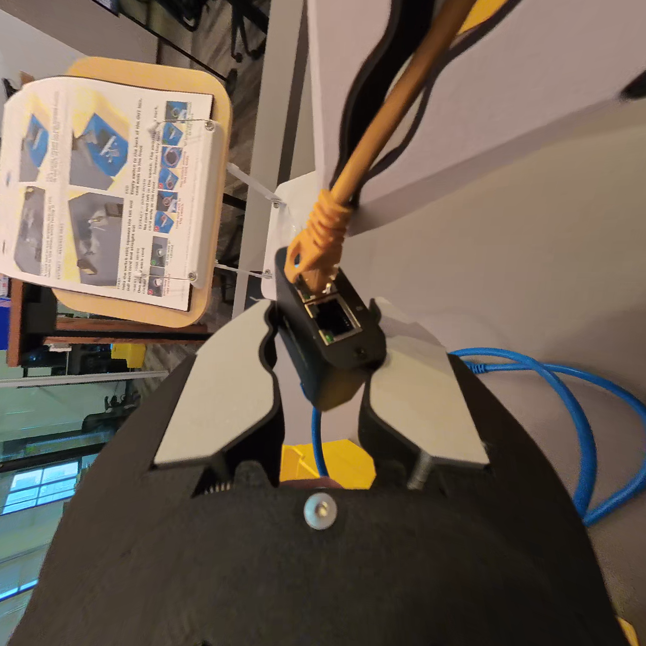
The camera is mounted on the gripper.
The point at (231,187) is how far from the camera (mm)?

2530 mm

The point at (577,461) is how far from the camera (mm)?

204 mm

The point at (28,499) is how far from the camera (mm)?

4560 mm

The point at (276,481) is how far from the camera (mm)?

223 mm

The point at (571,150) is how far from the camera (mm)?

216 mm

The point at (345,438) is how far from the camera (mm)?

380 mm

